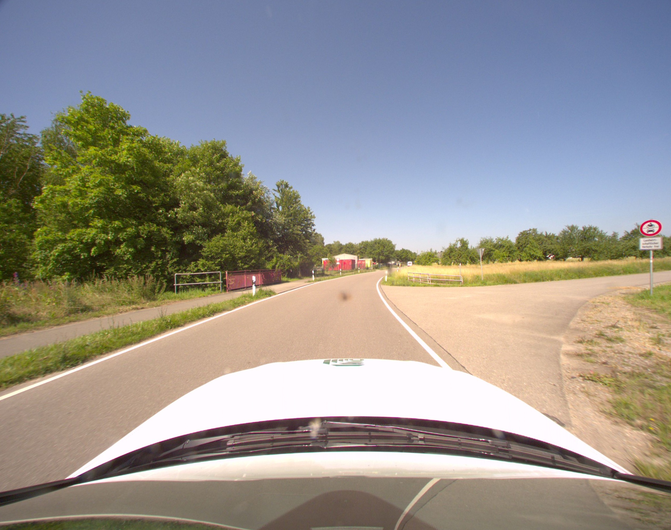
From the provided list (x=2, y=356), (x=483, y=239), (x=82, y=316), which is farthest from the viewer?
(x=483, y=239)

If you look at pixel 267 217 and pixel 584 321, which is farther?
pixel 267 217

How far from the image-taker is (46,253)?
42.2ft

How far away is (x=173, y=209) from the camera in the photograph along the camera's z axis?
55.4ft

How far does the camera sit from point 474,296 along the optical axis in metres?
11.7

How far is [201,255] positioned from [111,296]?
8.99 metres

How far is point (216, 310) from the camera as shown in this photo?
8.39m

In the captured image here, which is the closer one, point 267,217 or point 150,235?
point 150,235

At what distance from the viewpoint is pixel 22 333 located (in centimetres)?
598

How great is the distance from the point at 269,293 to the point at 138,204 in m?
11.1

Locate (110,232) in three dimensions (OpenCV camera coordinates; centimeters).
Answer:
(-1299, -171, 1420)

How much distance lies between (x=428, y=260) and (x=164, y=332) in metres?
66.5

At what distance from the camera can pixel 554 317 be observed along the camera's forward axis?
22.2 feet

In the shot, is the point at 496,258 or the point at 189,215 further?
the point at 496,258

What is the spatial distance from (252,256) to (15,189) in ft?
58.2

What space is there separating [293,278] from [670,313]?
26.8 meters

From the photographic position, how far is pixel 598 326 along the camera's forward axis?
228 inches

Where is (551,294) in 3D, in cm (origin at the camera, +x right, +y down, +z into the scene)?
(960, 139, 1142)

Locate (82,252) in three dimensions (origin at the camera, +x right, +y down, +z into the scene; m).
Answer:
(-14.19, -0.62, 13.83)

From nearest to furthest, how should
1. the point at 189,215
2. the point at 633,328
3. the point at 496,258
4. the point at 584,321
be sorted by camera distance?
the point at 633,328
the point at 584,321
the point at 189,215
the point at 496,258

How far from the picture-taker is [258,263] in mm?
19878

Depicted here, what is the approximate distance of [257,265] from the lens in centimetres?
1940

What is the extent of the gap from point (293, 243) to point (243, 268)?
54.9 feet
